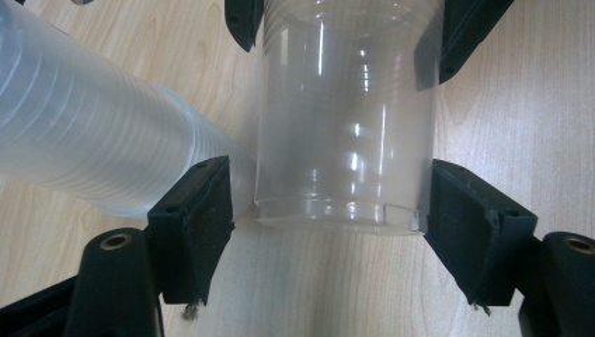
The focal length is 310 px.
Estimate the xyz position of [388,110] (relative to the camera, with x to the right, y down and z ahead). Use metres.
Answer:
(0.025, -0.017, 0.086)

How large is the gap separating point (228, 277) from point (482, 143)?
201 millimetres

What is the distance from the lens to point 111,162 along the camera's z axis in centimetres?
11.9

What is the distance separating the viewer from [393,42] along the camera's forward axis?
0.084 metres

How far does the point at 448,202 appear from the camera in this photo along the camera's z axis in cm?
8.7

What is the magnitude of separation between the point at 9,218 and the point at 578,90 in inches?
18.69

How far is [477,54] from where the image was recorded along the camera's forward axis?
0.218 metres

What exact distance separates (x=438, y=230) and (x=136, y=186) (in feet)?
0.400

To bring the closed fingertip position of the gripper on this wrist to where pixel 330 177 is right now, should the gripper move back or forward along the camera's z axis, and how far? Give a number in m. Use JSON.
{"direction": "back", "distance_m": 0.027}

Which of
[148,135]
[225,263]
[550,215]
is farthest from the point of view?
[225,263]

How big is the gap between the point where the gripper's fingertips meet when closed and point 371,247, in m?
0.110

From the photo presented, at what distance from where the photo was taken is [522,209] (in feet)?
0.230

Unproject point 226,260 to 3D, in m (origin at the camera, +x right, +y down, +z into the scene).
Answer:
(-0.053, 0.068, 0.227)

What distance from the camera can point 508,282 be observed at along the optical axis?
0.238ft

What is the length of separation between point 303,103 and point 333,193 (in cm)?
2.7

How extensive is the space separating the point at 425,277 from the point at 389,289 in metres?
0.024

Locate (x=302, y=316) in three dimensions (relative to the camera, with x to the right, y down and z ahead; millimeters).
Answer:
(3, 100, 205)

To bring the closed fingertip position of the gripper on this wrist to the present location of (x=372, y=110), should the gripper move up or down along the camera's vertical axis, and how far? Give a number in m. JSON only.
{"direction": "up", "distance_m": 0.024}

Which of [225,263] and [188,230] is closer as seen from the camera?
[188,230]

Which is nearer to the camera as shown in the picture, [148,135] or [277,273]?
[148,135]

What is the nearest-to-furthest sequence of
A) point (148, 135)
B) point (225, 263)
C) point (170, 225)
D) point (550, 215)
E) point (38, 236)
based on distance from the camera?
point (170, 225)
point (148, 135)
point (550, 215)
point (225, 263)
point (38, 236)

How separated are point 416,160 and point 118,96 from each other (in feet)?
0.364

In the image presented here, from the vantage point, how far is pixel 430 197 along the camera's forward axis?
0.315ft

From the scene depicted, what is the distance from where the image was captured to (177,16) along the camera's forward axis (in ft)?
0.975

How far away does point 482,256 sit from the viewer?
0.074m

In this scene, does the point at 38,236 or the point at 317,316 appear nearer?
the point at 317,316

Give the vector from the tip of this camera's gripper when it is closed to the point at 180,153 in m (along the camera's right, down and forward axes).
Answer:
(-0.066, -0.015, 0.032)
